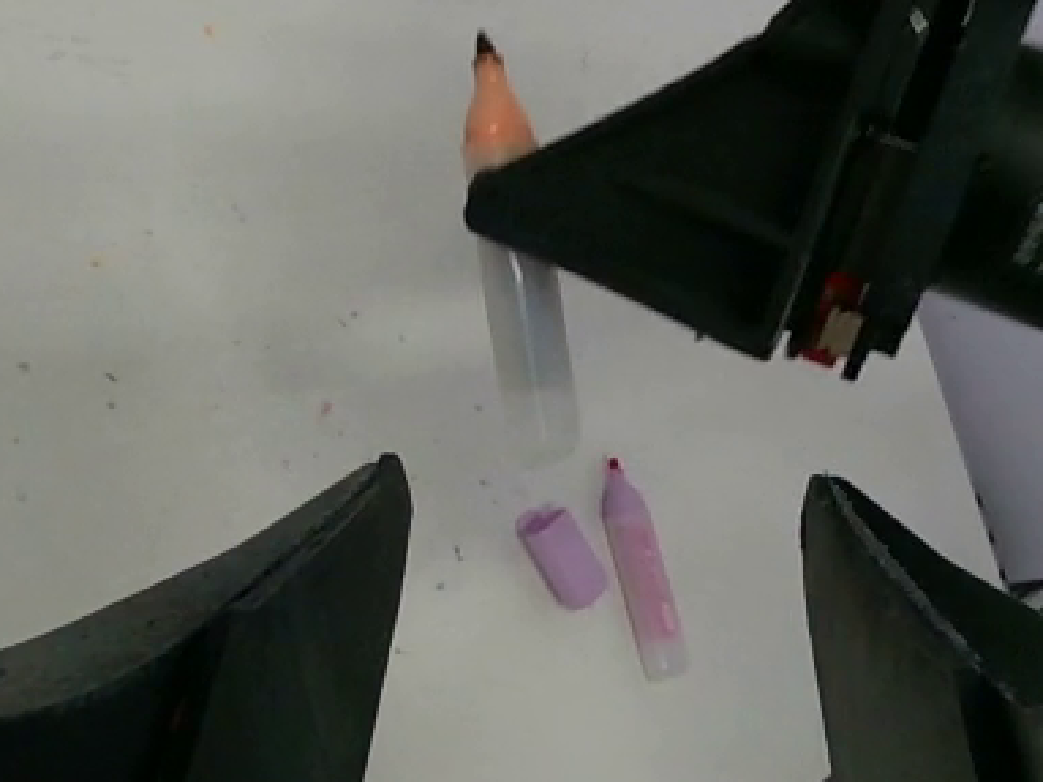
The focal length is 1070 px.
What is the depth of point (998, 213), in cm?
21.1
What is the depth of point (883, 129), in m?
0.210
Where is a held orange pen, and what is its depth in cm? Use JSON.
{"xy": [507, 265], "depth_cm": 25.4}
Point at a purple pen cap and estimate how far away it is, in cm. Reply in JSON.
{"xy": [565, 557], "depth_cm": 45.0}
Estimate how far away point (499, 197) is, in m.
0.244
